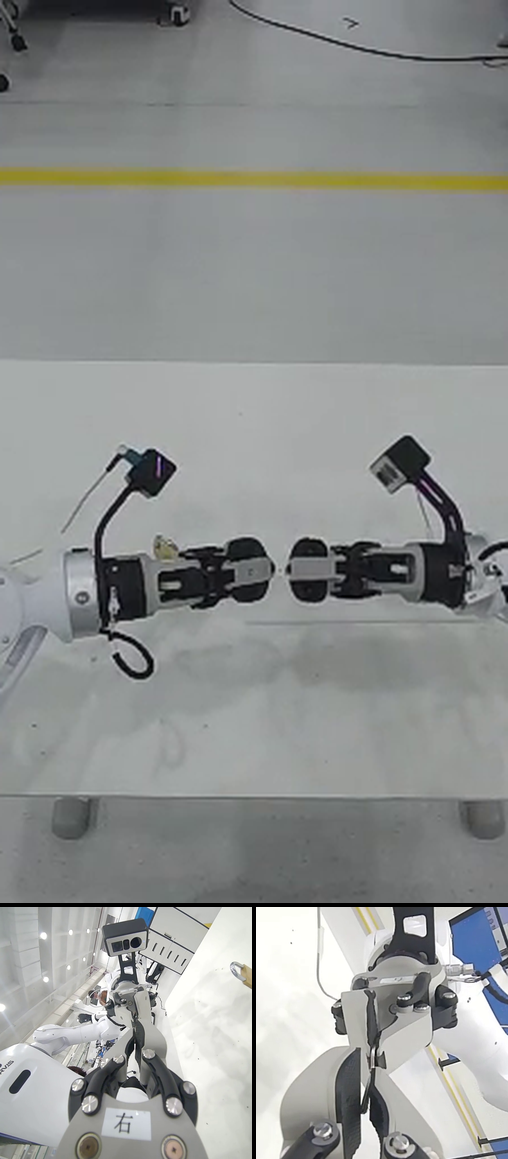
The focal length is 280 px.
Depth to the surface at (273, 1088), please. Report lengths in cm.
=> 33.3
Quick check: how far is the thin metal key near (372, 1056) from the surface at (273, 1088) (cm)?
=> 23.8
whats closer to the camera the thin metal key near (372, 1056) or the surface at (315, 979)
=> thin metal key near (372, 1056)
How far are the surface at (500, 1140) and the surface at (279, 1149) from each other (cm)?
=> 421.5
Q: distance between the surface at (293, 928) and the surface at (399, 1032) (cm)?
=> 42.4
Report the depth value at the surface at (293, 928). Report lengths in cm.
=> 50.1
